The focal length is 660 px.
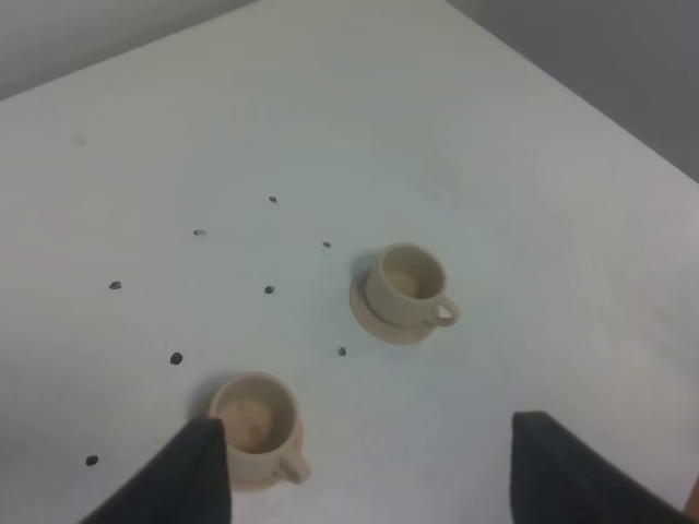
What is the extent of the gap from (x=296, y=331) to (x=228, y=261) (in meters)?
0.074

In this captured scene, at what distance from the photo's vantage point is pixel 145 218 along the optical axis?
1.602ft

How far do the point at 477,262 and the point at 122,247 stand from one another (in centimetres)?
27.9

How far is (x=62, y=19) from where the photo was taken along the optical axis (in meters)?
0.558

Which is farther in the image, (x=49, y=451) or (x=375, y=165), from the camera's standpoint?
(x=375, y=165)

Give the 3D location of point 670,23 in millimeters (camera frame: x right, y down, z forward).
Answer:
(336, -259, 714)

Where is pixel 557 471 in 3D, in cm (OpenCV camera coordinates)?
(2.9, 3.0, 9.7)

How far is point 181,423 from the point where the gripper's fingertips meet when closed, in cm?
31.4

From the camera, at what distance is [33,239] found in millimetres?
453

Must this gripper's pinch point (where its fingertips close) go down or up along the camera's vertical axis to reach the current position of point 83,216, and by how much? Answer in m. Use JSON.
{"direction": "up", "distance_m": 0.065}

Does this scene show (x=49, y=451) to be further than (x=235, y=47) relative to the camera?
No

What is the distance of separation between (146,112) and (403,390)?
30.7 centimetres

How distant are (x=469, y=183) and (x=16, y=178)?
1.211 ft

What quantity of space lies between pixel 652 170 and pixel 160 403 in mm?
545

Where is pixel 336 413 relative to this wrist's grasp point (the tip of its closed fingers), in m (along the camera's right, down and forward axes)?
(-0.016, 0.068, 0.318)

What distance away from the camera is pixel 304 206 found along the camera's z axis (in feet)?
1.762

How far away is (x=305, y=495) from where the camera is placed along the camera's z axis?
40.6 cm

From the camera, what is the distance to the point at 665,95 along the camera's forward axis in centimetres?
76.3

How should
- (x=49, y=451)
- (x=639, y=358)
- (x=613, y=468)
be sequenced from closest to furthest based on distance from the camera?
(x=613, y=468) → (x=49, y=451) → (x=639, y=358)

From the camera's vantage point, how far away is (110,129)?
52.8cm

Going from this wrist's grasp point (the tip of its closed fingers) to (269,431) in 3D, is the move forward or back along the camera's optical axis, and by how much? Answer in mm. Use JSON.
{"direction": "forward", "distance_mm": 285}

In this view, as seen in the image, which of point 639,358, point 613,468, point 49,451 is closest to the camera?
point 613,468

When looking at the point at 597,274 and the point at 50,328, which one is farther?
the point at 597,274

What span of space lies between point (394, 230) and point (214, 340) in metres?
0.181

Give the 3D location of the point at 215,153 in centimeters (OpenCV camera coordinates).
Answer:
(-11.4, -9.2, 54.3)

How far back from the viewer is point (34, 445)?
37.9 centimetres

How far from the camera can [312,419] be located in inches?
17.11
